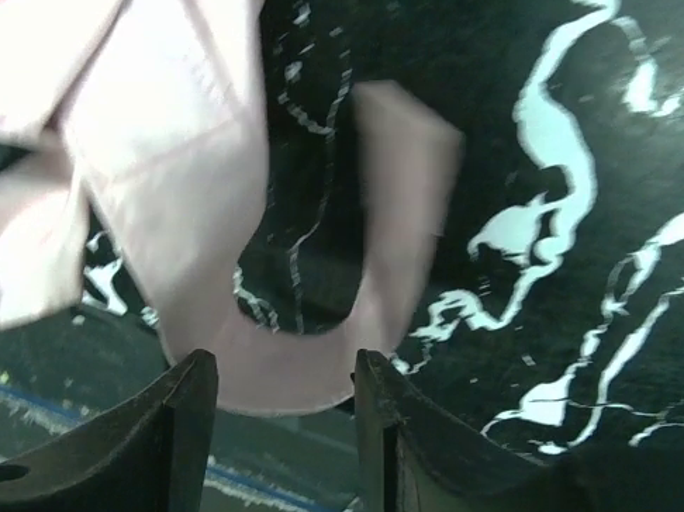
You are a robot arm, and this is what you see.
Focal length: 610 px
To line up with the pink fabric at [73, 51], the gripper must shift left.
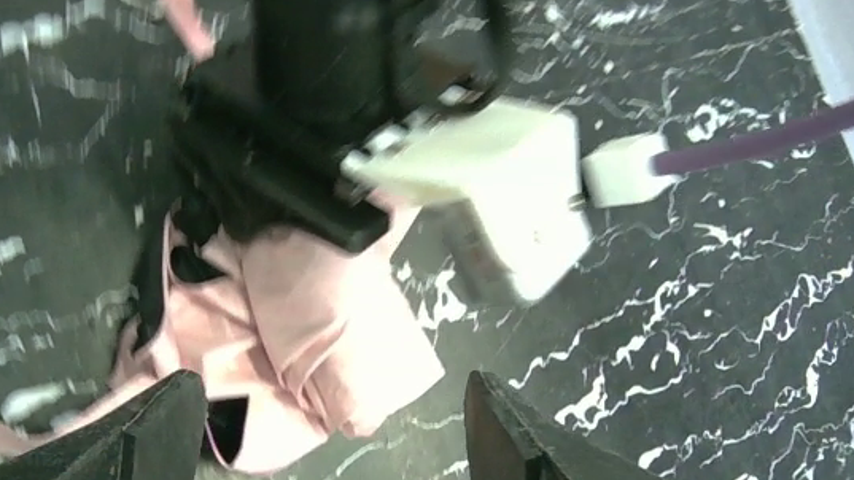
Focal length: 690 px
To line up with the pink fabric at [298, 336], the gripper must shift left.
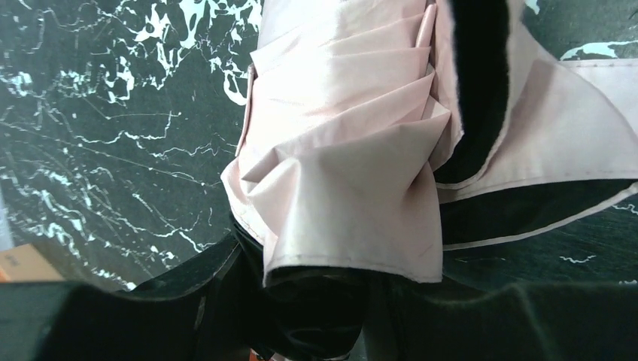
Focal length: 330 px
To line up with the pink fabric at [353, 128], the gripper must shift right.
